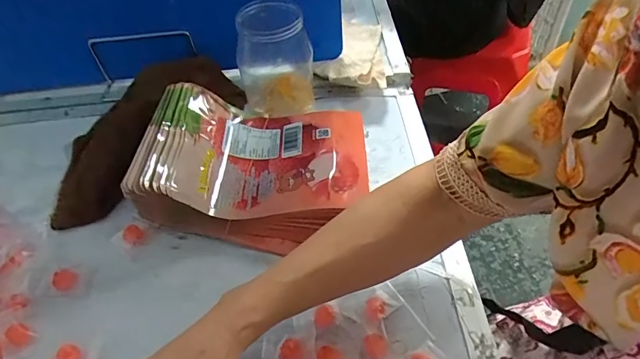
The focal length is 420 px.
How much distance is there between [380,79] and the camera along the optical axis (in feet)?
1.972

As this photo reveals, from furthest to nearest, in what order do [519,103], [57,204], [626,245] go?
[57,204]
[519,103]
[626,245]

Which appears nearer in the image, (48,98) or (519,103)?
(519,103)

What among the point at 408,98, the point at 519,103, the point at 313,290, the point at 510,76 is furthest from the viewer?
the point at 510,76

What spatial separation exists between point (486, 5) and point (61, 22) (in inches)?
28.44

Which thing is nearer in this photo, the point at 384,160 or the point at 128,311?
the point at 128,311

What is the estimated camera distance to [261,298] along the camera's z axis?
31.6 centimetres

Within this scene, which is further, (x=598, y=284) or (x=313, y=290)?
(x=313, y=290)

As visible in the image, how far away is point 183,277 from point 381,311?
0.207 m

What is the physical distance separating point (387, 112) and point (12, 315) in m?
0.491

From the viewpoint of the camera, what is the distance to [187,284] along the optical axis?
0.436 metres

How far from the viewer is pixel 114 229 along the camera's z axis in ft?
1.556

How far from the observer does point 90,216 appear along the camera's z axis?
0.496m

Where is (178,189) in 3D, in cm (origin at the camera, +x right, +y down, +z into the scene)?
(-14.3, 1.0, 42.7)

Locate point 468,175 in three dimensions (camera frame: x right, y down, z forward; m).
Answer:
(0.112, -0.003, 0.318)

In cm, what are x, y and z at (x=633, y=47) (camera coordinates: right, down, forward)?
(15.1, -6.3, 20.2)

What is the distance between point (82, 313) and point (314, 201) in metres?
0.259

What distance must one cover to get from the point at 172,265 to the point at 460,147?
0.312 meters

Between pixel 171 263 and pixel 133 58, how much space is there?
0.369 m

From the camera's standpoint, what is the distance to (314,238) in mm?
351

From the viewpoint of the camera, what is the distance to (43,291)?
44.0 centimetres

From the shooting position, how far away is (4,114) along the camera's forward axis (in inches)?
24.81

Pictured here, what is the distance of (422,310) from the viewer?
1.306 feet
